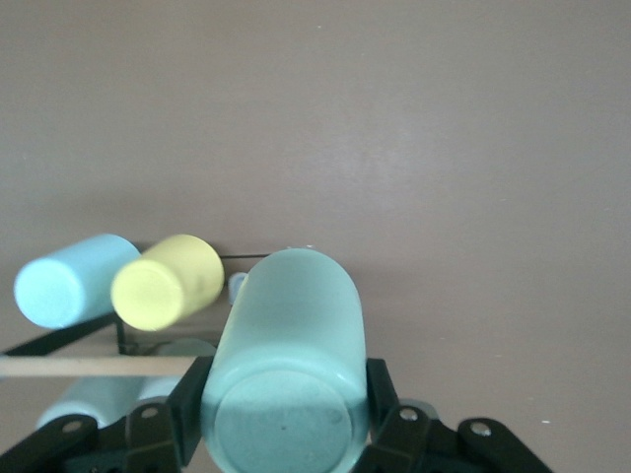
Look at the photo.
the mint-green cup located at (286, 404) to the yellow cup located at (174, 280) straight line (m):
0.201
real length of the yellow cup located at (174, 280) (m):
0.102
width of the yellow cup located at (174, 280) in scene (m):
0.064
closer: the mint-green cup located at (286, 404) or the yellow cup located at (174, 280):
mint-green cup
